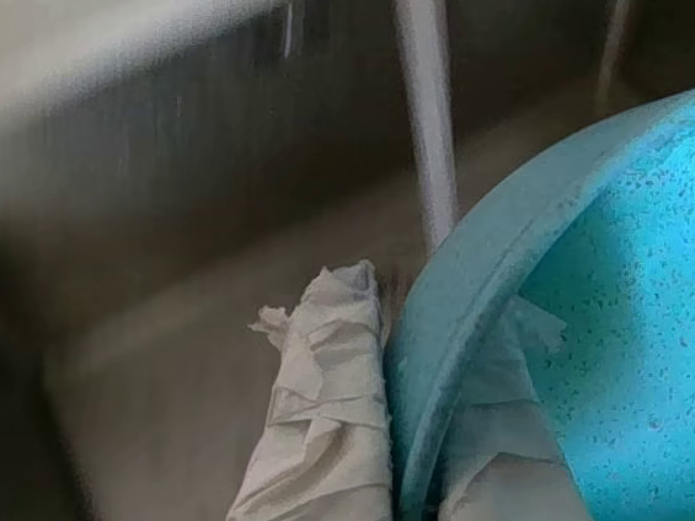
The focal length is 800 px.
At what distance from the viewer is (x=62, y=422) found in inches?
19.95

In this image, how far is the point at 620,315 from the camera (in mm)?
143

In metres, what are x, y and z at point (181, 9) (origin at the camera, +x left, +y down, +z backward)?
(0.084, -0.127, -0.414)

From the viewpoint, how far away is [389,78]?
517mm

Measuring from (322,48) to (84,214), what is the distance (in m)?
0.17

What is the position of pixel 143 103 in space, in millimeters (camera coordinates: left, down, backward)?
(110, -85, -439)

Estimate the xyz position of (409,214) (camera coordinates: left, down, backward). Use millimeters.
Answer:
(-44, -32, -573)

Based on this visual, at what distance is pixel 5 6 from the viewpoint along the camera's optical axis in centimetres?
40.5

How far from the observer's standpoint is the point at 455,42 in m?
0.53

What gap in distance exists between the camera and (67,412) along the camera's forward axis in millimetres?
516

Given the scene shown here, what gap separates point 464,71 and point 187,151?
19.3 cm

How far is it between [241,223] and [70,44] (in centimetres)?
17.9

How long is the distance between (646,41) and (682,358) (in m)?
0.47

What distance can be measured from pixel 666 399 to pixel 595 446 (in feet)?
0.05

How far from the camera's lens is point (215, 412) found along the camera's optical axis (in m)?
0.51

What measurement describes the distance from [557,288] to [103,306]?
44.2cm

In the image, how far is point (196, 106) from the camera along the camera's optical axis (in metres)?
0.46

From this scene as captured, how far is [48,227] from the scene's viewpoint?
18.31 inches
